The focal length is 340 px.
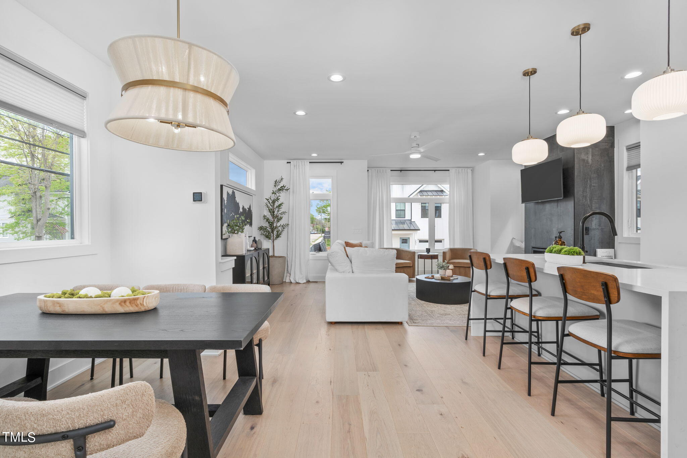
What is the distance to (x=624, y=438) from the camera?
1.80 metres

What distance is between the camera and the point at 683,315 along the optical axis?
143 centimetres

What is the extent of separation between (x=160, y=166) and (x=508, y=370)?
3500mm

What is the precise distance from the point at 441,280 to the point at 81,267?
4178mm

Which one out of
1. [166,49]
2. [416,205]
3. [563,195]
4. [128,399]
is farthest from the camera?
[416,205]

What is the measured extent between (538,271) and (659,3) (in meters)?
2.09

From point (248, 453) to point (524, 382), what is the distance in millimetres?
1973

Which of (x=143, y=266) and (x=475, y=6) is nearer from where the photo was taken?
(x=475, y=6)

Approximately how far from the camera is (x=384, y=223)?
785 cm

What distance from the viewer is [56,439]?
801mm

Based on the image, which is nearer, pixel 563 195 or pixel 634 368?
pixel 634 368

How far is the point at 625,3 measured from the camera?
2.17 metres

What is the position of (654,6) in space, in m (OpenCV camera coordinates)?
(2.03, -1.45, 2.21)

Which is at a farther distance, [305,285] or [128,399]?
[305,285]

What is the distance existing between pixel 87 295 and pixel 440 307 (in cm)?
417

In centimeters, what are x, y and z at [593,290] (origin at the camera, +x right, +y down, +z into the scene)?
(129, 32, 174)

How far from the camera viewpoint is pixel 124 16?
2.29m

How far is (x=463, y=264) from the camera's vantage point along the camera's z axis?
6.68m

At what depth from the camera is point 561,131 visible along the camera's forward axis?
109 inches

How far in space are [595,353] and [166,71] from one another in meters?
3.03

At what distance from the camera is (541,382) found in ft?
8.12

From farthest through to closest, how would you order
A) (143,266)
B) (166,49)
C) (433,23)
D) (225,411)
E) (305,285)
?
(305,285)
(143,266)
(433,23)
(225,411)
(166,49)

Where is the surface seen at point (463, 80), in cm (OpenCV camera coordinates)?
(117, -146, 331)
